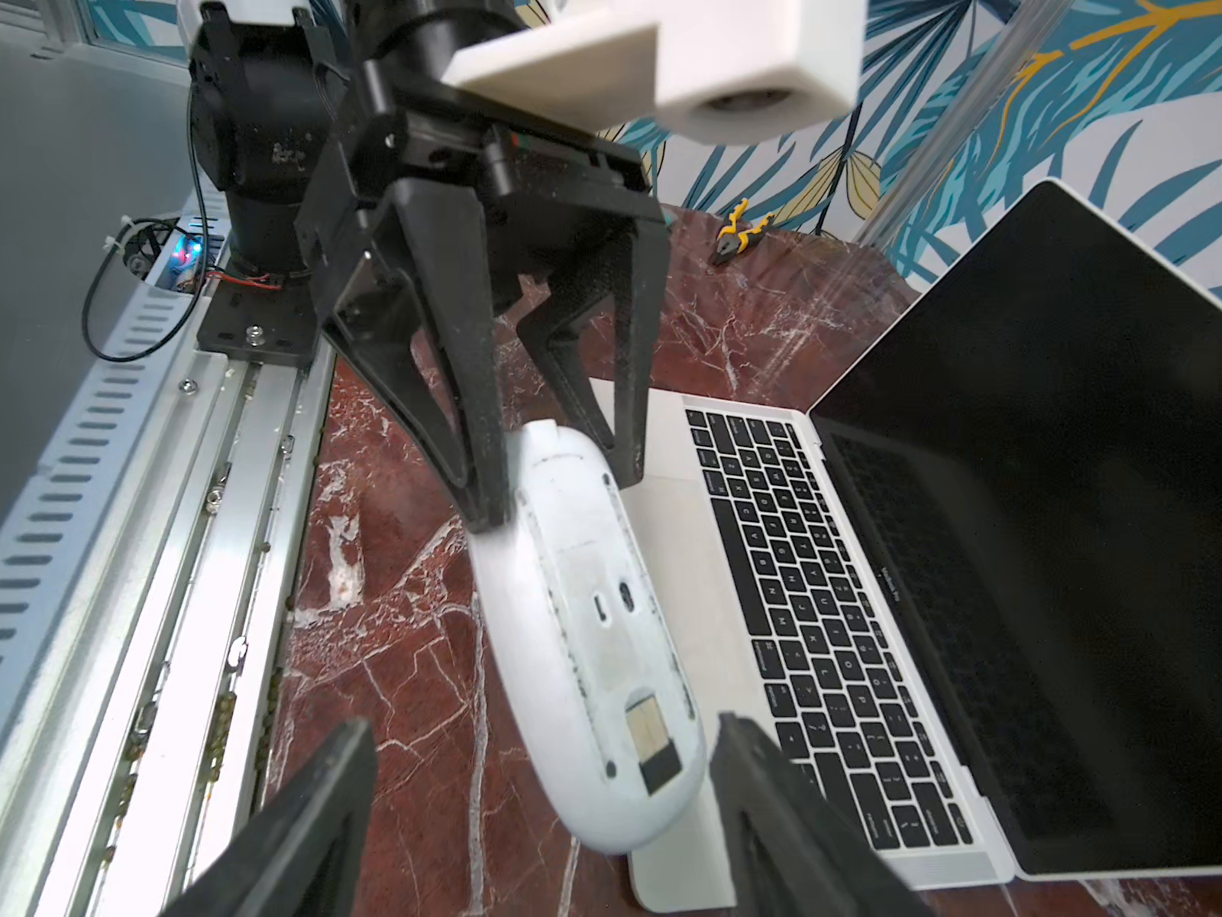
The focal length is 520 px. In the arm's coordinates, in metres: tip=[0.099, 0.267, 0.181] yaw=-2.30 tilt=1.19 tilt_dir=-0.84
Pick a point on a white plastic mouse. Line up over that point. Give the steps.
White plastic mouse: pixel (589, 670)
Going straight down, the gripper lands at: (435, 846)
Offset right in the picture ≈ 0.017 m
Offset up in the picture ≈ 0.022 m
Picture right, in the arm's axes = (cos(yaw), sin(yaw)) = (cos(-2.30), sin(-2.30)) = (-0.666, -0.746)
Picture up, in the arm's axes = (-sin(yaw), cos(yaw)) = (0.746, -0.666)
Move = offset right · picture right + offset up · picture up = 0.017 · (-0.666, -0.746) + 0.022 · (0.746, -0.666) = (0.005, -0.027) m
New position = tip + move = (0.099, 0.267) + (0.005, -0.027) = (0.104, 0.240) m
Distance to move = √(0.005² + (-0.027)²) = 0.027 m
Already lined up (within 0.02 m)? 0.027 ≥ 0.02, so no
